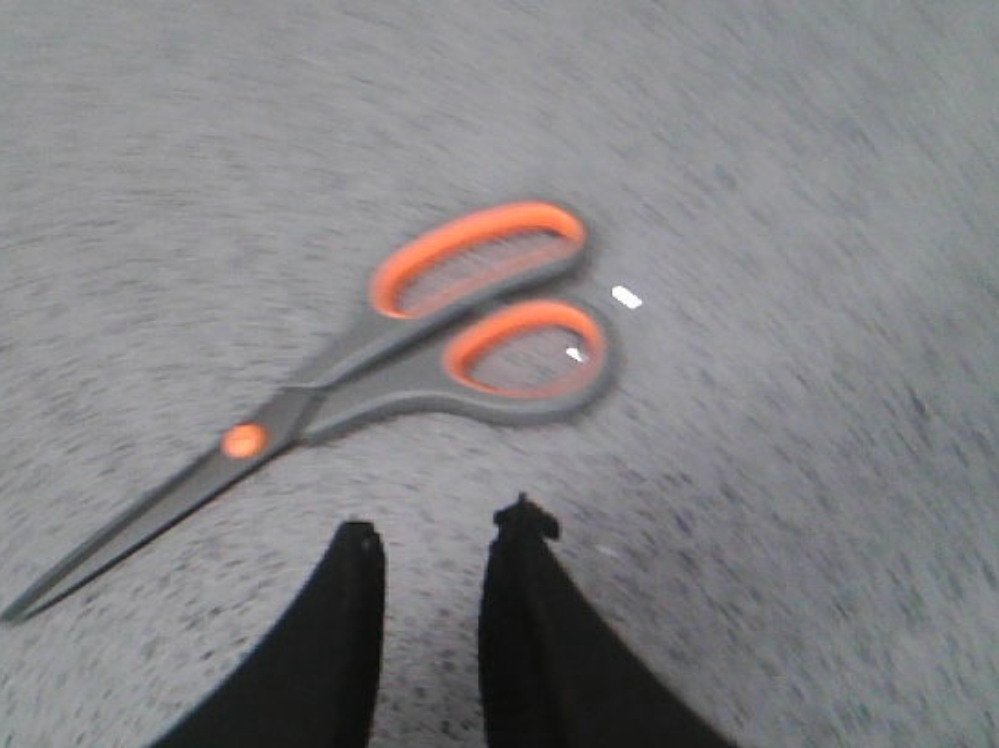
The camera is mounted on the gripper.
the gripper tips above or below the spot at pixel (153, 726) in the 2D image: Above.
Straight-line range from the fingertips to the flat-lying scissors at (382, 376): 15.1 cm.
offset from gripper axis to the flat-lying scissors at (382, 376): 1.3 cm left; 3.4 cm down.
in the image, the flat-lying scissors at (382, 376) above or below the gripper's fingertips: Above.
